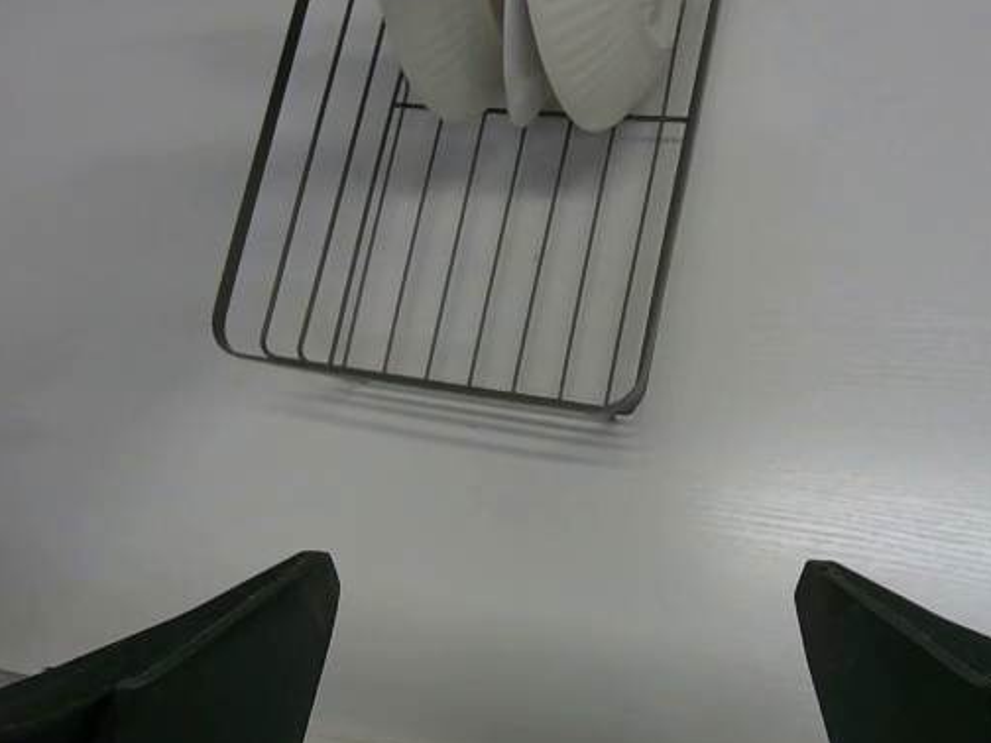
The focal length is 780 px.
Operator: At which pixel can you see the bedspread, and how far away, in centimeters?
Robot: I can't see the bedspread here.
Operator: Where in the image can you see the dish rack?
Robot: x=423, y=376
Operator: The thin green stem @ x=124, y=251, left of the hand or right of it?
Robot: This image doesn't seem to have a thin green stem in it.
